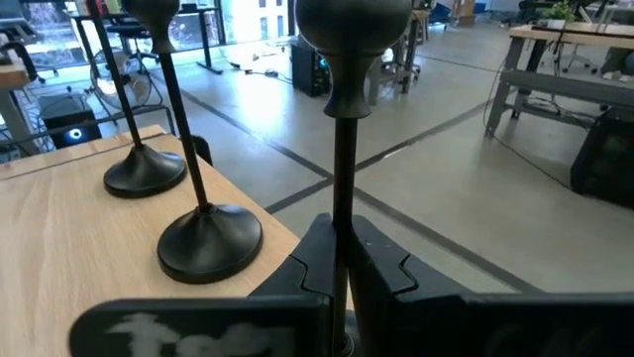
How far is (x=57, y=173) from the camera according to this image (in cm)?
29.4

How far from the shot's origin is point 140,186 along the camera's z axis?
26.2 centimetres

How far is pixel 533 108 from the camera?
256.6 centimetres

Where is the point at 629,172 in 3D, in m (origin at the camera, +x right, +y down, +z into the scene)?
(1.756, -0.033, 1.777)

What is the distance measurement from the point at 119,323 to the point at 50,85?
4.32 metres

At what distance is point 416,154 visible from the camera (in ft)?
7.95

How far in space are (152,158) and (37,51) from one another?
454.2 cm

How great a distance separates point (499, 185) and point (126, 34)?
378.7cm

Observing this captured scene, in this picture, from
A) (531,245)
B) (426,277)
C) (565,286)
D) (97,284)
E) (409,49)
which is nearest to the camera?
(426,277)

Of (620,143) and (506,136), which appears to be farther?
(506,136)

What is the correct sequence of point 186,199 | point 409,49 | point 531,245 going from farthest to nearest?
point 409,49 → point 531,245 → point 186,199

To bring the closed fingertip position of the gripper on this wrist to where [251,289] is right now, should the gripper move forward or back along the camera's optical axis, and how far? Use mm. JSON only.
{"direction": "forward", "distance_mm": 79}

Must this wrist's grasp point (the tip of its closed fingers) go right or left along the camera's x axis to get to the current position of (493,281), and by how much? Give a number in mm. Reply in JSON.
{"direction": "right", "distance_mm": 792}

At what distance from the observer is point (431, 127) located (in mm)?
2836

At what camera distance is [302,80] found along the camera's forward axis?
11.573 feet

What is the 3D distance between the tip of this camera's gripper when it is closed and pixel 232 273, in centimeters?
11.2

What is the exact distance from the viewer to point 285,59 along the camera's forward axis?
14.797ft

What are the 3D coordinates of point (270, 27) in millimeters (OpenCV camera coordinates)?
(-620, -2145, 4573)

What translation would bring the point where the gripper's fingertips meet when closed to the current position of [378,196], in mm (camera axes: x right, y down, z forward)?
(383, 97, 1864)

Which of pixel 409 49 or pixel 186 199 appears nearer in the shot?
pixel 186 199

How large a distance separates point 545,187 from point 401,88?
1959 mm

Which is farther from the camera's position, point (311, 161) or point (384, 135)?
point (384, 135)

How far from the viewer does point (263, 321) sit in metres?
0.03

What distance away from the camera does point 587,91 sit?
203.0 centimetres

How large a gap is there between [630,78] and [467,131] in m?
2.35

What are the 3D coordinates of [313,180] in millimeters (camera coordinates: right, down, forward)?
(-6, 20, 2119)

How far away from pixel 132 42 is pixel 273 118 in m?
2.08
